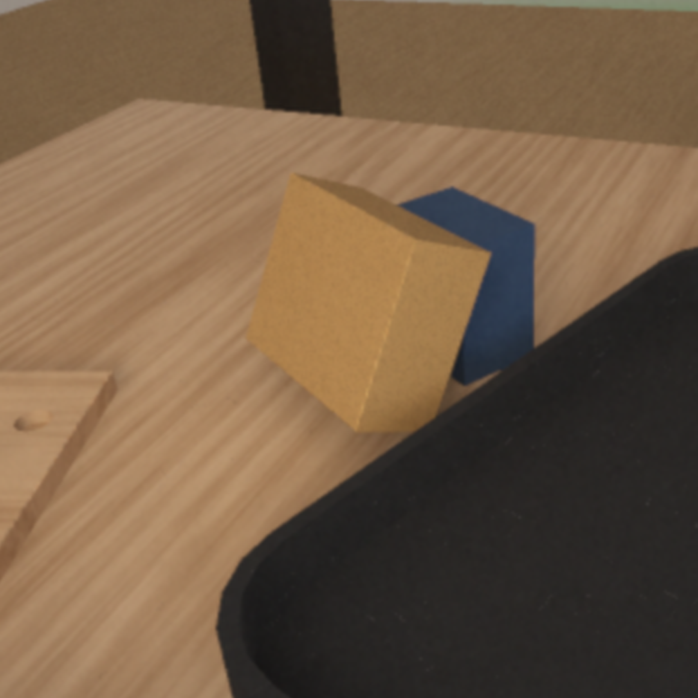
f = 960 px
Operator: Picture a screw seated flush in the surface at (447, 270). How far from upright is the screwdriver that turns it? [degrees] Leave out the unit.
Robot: 90
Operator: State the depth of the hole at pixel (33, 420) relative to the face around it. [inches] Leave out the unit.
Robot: 0.2
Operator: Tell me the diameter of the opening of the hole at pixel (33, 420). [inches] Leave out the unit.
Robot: 0.6
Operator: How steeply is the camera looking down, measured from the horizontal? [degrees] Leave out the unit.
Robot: 31
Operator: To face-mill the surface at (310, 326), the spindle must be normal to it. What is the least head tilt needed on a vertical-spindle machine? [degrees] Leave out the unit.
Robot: 64
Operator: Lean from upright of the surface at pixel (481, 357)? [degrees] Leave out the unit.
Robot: 0
